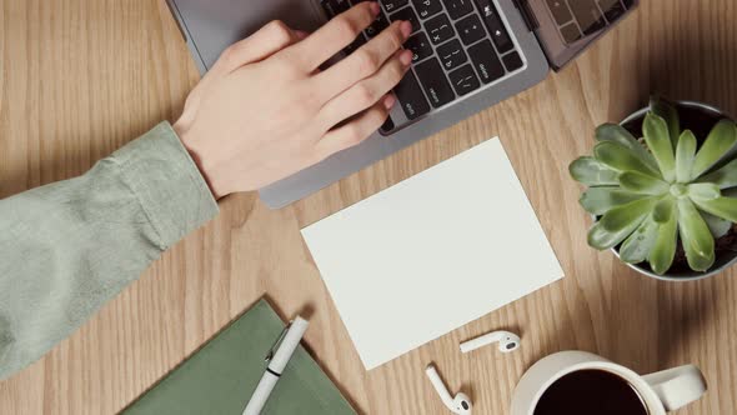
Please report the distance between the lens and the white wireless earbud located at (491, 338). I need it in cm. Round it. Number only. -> 64
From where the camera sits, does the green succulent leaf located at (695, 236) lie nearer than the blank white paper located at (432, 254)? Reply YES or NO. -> YES
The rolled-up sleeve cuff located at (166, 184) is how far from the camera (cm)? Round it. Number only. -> 60
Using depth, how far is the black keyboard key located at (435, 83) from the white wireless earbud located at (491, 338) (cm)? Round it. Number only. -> 18
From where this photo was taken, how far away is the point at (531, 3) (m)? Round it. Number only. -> 0.62
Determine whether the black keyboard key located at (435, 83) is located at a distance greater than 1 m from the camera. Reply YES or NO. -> NO
